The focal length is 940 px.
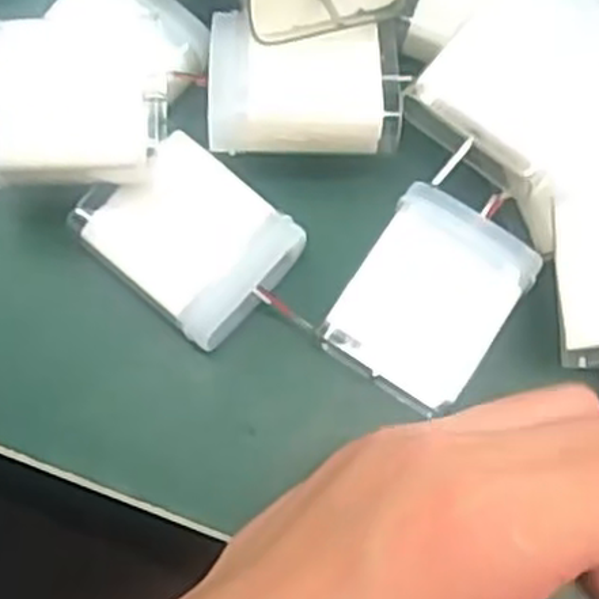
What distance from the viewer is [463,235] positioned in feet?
0.829

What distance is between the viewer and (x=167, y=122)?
25.7 centimetres

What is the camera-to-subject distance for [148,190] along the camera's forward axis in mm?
254

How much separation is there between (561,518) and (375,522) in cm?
3.7

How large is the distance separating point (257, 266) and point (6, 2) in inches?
4.66

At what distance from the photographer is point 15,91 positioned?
24.2 cm

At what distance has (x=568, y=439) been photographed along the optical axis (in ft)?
0.669

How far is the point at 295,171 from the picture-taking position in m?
0.261

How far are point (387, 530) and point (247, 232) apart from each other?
9.6cm

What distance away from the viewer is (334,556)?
0.195m

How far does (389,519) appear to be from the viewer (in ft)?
0.627

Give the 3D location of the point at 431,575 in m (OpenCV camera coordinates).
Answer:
(0.026, 0.055, 0.182)

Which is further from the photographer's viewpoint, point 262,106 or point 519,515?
point 262,106

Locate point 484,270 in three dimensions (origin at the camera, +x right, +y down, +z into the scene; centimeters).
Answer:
(4.9, -0.7, 25.1)

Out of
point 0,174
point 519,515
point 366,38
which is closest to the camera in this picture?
point 519,515

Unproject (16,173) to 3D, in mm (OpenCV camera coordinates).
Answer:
(-72, -32, 242)

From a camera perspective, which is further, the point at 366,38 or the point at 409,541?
the point at 366,38

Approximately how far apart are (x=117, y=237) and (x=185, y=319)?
29 mm

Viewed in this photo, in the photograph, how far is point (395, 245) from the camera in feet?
0.828

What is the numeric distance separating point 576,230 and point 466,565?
97 mm

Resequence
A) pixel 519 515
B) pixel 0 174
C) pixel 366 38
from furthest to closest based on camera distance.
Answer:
pixel 366 38, pixel 0 174, pixel 519 515

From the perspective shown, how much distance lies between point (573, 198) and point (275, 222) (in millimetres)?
77
